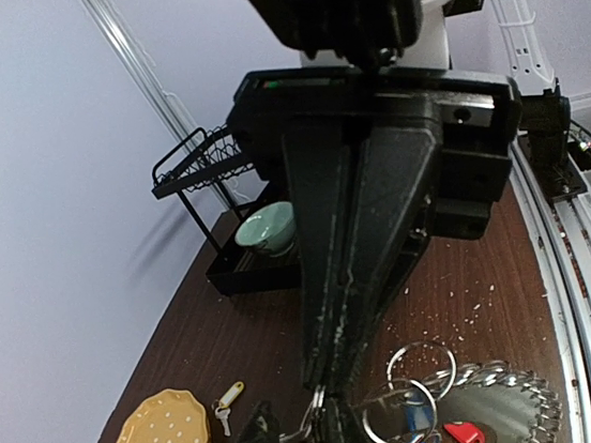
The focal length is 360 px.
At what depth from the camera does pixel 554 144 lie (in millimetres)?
441

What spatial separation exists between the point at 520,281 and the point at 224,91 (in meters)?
0.735

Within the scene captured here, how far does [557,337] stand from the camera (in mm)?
301

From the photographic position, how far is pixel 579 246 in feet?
1.184

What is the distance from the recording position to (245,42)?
28.40 inches

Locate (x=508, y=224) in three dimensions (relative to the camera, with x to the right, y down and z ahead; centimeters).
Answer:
(30.5, 0.2, 45.7)

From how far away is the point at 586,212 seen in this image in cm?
38.5

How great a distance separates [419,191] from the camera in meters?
0.091

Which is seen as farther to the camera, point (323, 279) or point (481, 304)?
point (481, 304)

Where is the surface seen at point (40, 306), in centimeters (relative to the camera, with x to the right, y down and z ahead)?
(-44.1, 14.4, 50.2)

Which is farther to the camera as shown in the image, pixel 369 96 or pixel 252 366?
pixel 252 366

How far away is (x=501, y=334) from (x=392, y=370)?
0.133 m

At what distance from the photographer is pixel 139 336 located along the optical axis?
2.180 ft

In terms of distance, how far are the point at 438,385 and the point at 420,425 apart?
0.159 feet

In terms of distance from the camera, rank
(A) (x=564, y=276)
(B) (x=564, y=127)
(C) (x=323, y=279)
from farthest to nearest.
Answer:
1. (B) (x=564, y=127)
2. (A) (x=564, y=276)
3. (C) (x=323, y=279)

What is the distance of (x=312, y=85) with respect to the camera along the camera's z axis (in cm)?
11.5

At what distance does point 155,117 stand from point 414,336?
786mm
